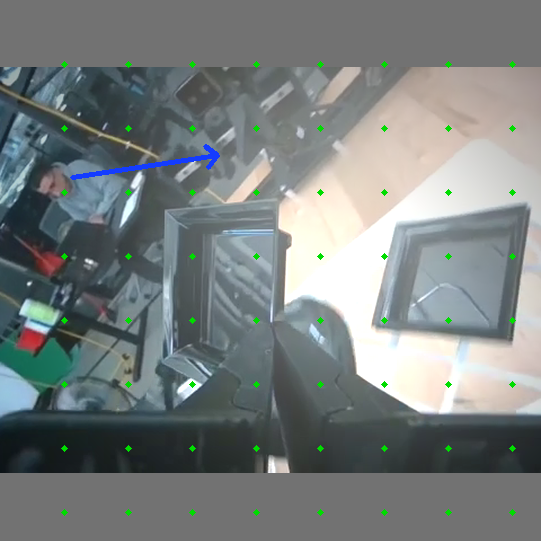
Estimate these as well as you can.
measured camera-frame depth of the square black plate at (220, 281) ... 0.135 metres
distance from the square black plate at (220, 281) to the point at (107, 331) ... 3.338 metres
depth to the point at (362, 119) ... 0.582 metres
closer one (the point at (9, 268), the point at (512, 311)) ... the point at (512, 311)
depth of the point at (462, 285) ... 0.174 metres
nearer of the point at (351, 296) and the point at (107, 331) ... the point at (351, 296)
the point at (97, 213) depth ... 2.364 metres
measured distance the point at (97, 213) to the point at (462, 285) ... 2.554 metres
